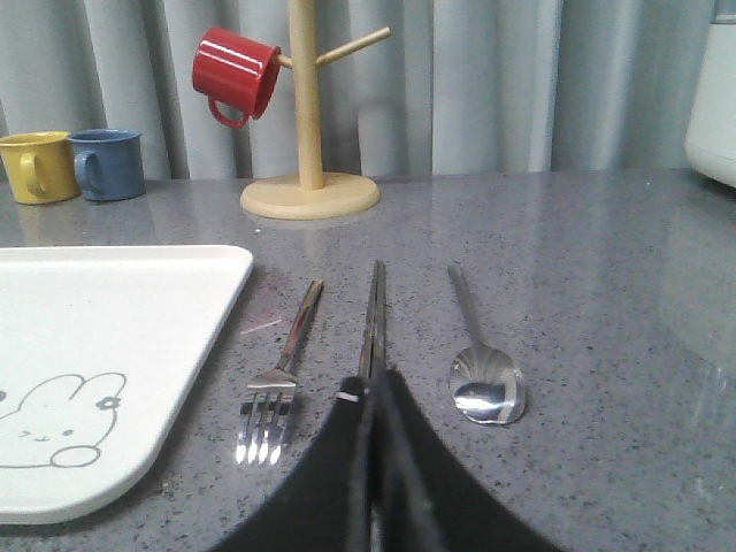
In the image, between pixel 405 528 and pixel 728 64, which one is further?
pixel 728 64

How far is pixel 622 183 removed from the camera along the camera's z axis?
63.7 cm

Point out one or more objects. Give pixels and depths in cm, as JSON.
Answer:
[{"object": "white appliance", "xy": [713, 93], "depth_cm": 55.5}, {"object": "fork", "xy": [282, 368], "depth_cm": 28.6}, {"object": "spoon", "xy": [485, 385], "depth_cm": 28.2}, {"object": "tray", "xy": [105, 334], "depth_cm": 34.7}, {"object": "chopsticks", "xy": [376, 312], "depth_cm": 36.6}]

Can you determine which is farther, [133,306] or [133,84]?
[133,84]

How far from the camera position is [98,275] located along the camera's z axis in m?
0.430

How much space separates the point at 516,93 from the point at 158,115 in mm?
432

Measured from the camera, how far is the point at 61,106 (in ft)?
2.275

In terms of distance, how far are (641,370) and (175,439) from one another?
0.769ft

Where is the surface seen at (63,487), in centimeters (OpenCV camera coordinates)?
(-12.1, 9.0, 23.0)

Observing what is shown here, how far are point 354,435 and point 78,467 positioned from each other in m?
0.202

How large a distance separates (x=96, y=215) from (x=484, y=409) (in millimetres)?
468

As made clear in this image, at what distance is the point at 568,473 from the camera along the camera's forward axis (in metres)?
0.232

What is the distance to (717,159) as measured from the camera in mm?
556

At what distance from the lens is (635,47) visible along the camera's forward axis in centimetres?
63.9

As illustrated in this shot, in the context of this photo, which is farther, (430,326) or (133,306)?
(133,306)

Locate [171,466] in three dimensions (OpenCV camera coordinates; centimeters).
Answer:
(-8.2, 8.6, 24.2)

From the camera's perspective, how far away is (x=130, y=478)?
0.721ft

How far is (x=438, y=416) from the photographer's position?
267 mm
